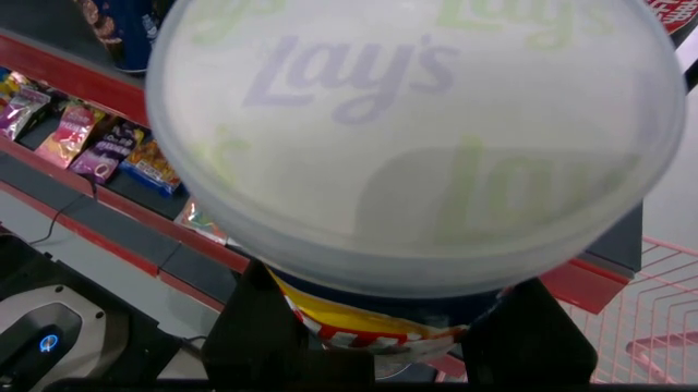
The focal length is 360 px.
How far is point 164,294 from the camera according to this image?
45.26 inches

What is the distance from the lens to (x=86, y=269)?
1206 millimetres

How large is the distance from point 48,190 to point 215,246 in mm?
992

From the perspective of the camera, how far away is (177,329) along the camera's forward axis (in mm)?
1100

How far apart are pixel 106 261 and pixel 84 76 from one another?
3.431 feet

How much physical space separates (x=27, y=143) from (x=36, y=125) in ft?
0.18

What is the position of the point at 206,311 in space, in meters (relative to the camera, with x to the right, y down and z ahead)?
(-0.437, 0.360, 1.117)

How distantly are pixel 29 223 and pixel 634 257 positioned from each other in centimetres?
170.4

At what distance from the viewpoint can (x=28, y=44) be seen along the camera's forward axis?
0.41 m

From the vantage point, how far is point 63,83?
400 mm

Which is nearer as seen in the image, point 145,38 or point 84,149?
point 145,38

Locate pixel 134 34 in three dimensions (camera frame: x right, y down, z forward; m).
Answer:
(-0.197, -0.151, 0.332)

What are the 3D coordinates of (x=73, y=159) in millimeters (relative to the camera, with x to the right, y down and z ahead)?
(-644, -88, 844)

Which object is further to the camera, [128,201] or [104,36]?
[128,201]

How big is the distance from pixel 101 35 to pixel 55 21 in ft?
0.59

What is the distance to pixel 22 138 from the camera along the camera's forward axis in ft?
2.93

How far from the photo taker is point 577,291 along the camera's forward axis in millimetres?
270

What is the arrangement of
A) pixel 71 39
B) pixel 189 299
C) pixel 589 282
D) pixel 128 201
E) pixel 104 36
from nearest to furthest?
pixel 589 282 < pixel 104 36 < pixel 71 39 < pixel 128 201 < pixel 189 299

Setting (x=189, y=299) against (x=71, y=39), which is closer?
(x=71, y=39)

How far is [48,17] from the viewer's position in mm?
441

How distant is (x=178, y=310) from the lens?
44.23 inches

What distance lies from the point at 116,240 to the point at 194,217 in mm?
634

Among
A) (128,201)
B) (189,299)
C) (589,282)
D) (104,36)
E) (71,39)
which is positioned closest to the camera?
(589,282)
